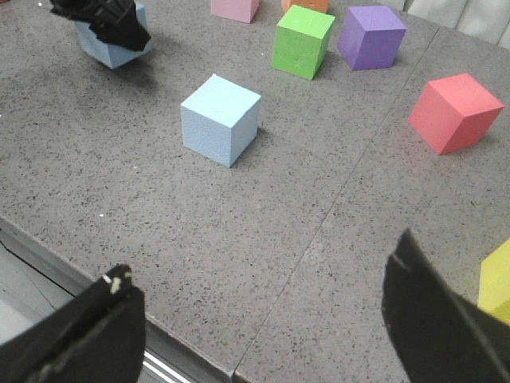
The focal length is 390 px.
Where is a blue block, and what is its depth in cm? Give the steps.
Location: (220, 113)
Edge pixels: (201, 154), (235, 85)
Span in pixels = √((235 − 201)² + (154 − 85)²) = 77 px
Actual span ≈ 8.1 cm
Distance = focal length × actual span ÷ span in pixels = 390 × 8.1 ÷ 77 = 41.0 cm
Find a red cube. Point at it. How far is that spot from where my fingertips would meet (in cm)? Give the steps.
Where the fingertips would meet: pixel (262, 290), depth ≈ 11.7 cm
Red cube: pixel (454, 112), depth ≈ 42.4 cm
Forward = object depth − fingertip depth = 42.4 − 11.7 = 30.7 cm
Right of the fingertips ≈ 21.4 cm
Down from the fingertips ≈ -10.7 cm
Straight-line distance = √(forward² + right² + down²) = √(30.7² + 21.4² + (-10.7)²) = 38.9 cm
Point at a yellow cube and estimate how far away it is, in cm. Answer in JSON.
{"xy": [495, 275], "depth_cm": 33.6}
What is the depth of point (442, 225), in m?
0.397
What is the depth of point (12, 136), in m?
0.415
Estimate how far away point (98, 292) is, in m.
0.095
